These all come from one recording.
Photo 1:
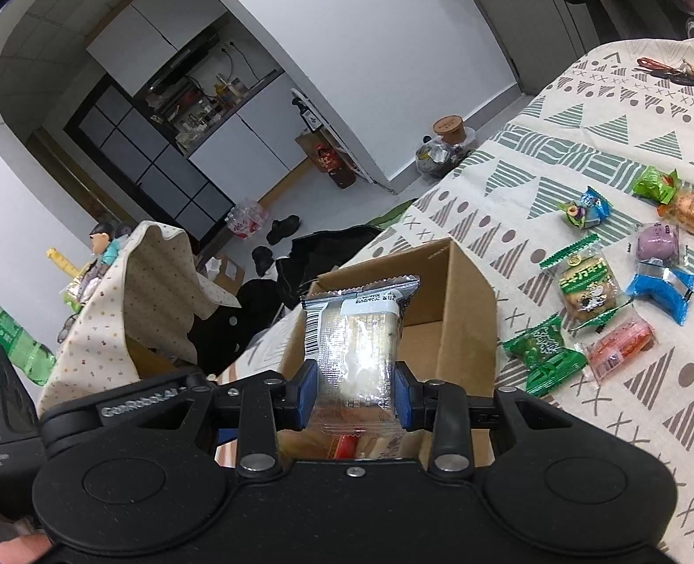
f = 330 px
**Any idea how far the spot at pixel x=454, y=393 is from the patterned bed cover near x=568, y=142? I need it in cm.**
42.8 cm

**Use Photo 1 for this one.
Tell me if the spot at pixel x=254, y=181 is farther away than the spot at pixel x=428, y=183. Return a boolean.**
true

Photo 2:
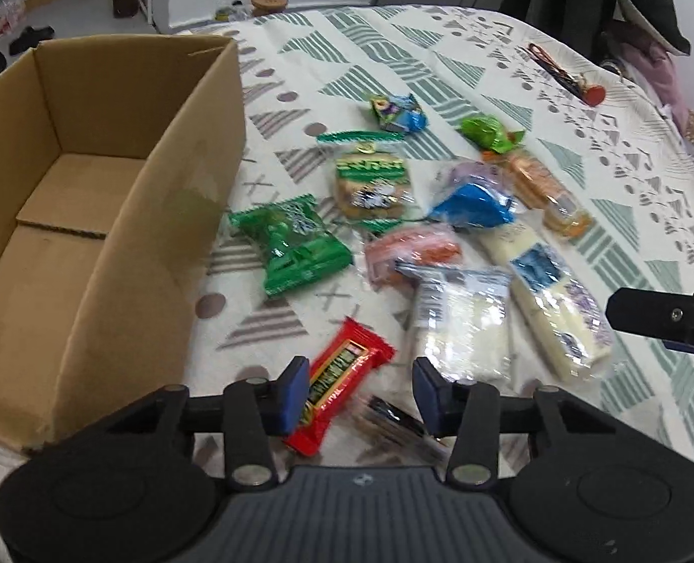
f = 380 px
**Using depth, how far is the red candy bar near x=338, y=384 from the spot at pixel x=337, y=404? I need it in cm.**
1.0 cm

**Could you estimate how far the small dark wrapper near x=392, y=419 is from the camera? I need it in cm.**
15.3 cm

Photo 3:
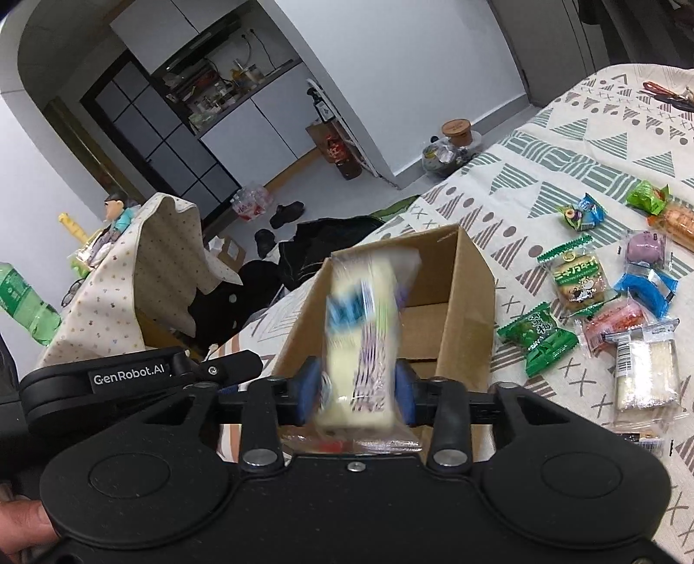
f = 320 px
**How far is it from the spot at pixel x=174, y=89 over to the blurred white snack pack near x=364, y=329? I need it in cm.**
299.8 cm

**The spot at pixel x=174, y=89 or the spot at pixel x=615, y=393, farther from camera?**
the spot at pixel x=174, y=89

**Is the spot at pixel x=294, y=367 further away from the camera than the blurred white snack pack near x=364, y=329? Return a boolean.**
true

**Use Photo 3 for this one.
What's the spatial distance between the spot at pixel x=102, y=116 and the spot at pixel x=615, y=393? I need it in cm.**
344.4 cm

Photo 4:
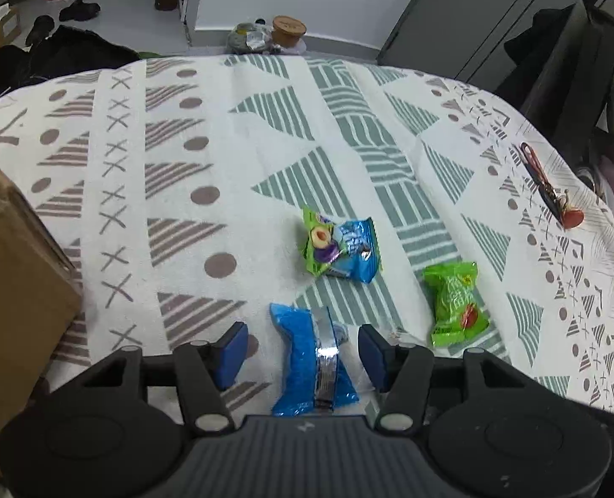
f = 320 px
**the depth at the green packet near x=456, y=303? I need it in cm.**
18.8 cm

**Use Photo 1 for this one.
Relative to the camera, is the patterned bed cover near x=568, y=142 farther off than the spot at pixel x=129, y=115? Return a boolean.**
false

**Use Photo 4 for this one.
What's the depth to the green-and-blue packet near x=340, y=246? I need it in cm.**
18.2 cm

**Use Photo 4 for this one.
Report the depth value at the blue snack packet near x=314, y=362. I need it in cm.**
13.9 cm

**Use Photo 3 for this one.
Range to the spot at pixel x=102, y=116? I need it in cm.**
194.1 cm

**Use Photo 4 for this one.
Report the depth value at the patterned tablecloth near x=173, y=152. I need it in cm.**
19.7 cm

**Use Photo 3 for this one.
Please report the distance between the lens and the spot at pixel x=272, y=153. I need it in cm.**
230.8 cm

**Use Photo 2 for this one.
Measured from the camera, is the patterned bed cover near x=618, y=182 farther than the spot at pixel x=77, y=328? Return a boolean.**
true

